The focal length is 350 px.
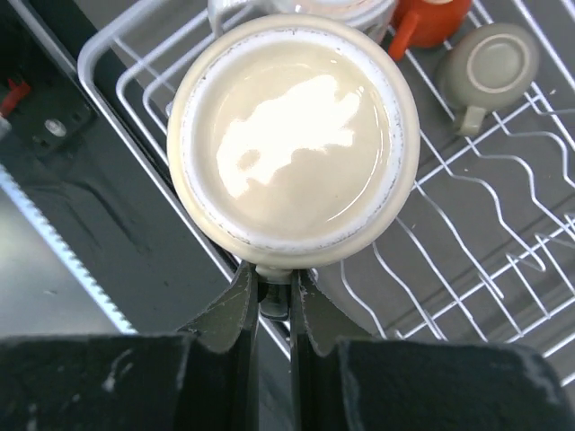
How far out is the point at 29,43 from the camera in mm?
323

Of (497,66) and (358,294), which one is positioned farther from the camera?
(358,294)

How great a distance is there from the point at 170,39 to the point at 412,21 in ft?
0.694

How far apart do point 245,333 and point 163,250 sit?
0.290m

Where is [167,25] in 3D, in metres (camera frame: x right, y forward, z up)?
(-0.113, 0.328, 0.181)

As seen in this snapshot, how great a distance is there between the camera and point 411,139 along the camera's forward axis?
10.8 centimetres

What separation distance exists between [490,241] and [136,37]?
1.279ft

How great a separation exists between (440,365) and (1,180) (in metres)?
0.429

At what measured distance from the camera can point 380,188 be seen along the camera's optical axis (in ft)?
0.356

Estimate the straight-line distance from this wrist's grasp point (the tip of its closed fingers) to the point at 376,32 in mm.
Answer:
161

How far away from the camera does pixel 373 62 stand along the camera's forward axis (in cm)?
10.5

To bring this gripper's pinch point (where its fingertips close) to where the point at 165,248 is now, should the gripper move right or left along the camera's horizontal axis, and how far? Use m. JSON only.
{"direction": "left", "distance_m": 0.114}

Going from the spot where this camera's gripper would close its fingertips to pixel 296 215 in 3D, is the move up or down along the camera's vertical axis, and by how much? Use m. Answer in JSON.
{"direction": "up", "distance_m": 0.021}

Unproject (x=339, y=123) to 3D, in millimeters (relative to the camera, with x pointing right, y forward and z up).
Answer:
(16, 109, 29)

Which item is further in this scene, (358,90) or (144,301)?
(144,301)

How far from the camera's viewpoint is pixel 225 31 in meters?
0.233

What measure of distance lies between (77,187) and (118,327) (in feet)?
0.471

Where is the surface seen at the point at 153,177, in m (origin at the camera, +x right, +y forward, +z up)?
(-0.128, 0.335, 0.039)

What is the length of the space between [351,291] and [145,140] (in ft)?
0.809

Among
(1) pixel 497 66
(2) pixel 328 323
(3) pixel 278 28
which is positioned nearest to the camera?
(2) pixel 328 323

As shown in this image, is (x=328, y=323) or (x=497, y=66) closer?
(x=328, y=323)

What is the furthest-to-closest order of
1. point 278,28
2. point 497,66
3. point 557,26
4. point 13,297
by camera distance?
point 13,297 > point 557,26 > point 497,66 > point 278,28

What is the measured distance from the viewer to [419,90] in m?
0.323

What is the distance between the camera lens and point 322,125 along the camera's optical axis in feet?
0.358

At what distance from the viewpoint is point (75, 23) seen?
33.2 centimetres

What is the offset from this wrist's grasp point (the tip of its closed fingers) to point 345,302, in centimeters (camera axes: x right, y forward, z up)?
(6.0, 19.4, -6.1)

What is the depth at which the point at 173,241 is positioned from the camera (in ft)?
1.117
